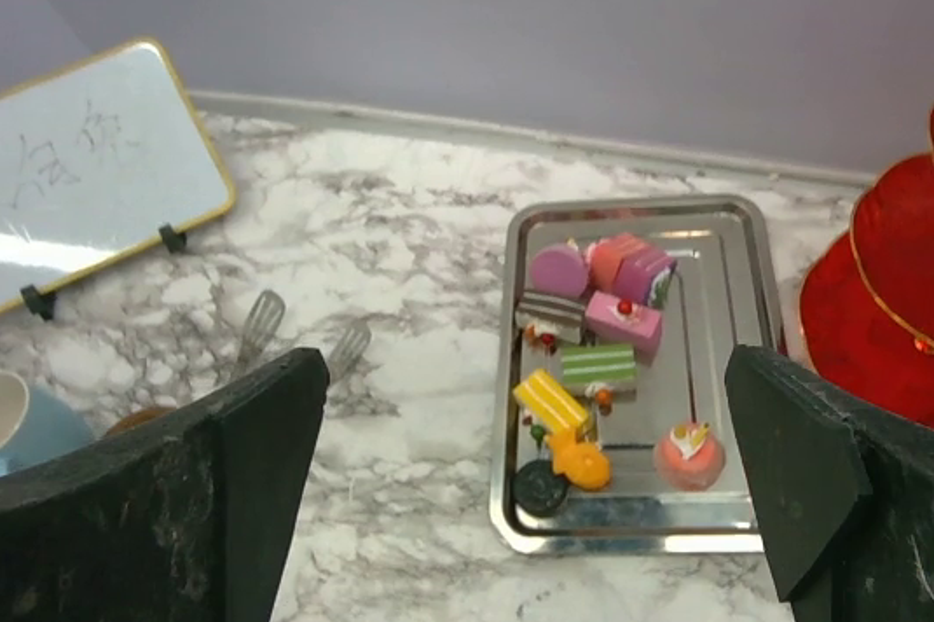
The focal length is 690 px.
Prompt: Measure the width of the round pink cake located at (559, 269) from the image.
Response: 5.4 cm

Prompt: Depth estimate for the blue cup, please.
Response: The depth is 56.3 cm.

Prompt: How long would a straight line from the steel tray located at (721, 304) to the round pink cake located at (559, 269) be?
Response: 15.7 cm

